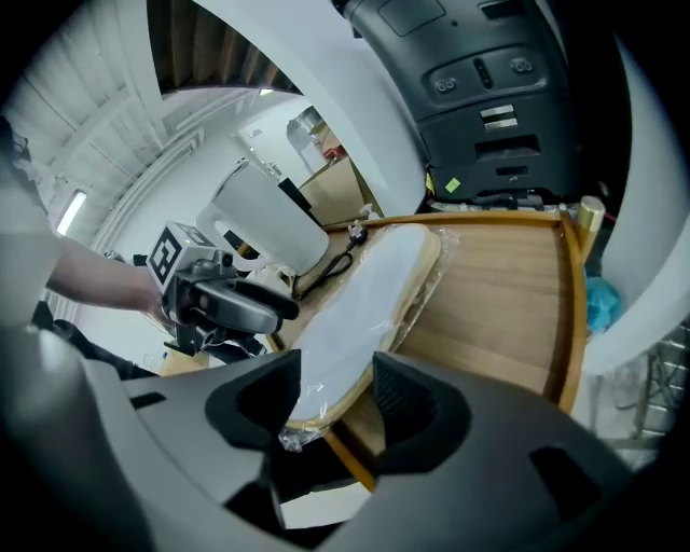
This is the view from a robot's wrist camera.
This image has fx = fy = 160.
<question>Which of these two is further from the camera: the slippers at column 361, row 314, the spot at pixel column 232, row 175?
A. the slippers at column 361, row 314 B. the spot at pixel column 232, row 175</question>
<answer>B</answer>
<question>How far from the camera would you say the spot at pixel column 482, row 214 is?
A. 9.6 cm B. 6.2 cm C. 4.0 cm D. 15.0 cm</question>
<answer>D</answer>
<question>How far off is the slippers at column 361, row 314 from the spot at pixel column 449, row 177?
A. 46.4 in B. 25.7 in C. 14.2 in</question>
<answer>B</answer>
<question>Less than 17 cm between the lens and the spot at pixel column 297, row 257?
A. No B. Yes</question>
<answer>A</answer>
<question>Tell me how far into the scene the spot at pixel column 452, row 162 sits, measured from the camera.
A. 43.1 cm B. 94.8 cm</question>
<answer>A</answer>
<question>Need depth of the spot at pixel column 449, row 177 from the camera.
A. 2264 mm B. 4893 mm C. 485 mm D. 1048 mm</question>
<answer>C</answer>
